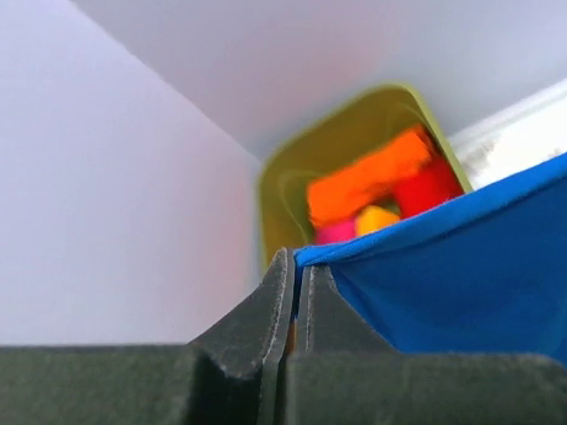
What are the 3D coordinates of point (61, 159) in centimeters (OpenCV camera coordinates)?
(-20.6, -5.0, 46.5)

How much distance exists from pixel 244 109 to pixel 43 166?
1.106ft

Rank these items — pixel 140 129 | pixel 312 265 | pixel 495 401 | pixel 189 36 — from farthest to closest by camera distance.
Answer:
1. pixel 189 36
2. pixel 140 129
3. pixel 312 265
4. pixel 495 401

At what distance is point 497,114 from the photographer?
2.398ft

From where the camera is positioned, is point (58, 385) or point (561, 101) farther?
point (561, 101)

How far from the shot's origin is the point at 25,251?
1.297ft

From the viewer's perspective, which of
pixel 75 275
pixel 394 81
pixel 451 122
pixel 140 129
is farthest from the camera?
pixel 451 122

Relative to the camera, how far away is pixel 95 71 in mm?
561

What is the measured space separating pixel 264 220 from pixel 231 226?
0.064 meters

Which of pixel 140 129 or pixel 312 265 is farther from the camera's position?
pixel 140 129

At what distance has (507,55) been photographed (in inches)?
25.81

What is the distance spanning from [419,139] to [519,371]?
670mm

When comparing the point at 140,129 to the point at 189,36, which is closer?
the point at 140,129

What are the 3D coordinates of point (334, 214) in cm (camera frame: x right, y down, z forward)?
(7.8, 0.3, 72.4)

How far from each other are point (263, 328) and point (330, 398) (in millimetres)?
57

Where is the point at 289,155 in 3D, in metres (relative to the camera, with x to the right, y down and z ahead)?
(0.010, -0.089, 0.753)

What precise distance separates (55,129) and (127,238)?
0.406 ft

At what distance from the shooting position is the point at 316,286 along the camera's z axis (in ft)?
0.365

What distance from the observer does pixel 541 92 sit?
70.0 centimetres

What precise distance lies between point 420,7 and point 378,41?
6.8cm

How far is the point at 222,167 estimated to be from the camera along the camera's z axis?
0.690 m

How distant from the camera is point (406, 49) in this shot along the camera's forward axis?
2.130 feet

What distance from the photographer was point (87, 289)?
426 mm
